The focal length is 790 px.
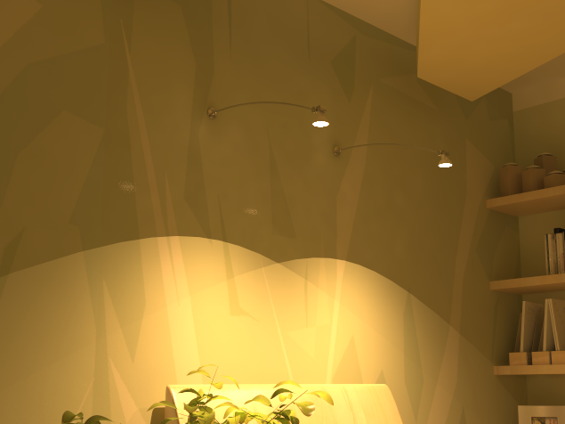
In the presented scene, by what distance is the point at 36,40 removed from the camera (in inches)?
89.7

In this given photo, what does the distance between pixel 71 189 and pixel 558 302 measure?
7.61 feet

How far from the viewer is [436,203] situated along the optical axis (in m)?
3.52

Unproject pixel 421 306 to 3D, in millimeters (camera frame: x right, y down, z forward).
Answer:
(591, 404, 3328)

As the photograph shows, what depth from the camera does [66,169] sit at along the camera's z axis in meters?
2.27

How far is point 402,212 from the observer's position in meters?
3.34

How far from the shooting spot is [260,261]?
2732 mm

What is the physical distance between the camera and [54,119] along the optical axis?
2277mm

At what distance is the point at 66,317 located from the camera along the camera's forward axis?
7.22 feet

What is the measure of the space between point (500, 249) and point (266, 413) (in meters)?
1.80

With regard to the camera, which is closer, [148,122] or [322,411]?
[148,122]

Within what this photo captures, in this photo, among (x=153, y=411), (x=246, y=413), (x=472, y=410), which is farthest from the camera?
(x=472, y=410)

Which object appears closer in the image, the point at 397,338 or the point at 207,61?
the point at 207,61

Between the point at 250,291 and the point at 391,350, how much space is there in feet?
2.54

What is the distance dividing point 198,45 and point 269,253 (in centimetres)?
74

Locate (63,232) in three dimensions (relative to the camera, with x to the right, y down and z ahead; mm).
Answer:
(-613, 57, 2237)

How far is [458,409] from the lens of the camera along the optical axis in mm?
3402

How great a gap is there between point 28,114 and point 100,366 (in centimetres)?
73

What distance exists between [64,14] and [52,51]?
126 millimetres

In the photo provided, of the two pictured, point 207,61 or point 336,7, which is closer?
point 207,61

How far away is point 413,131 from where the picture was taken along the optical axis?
3.48 m

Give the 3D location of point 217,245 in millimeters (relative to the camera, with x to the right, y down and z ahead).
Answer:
(-214, 111, 2612)

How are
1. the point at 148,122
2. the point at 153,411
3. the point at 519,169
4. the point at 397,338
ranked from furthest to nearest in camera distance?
the point at 519,169 > the point at 397,338 > the point at 148,122 > the point at 153,411
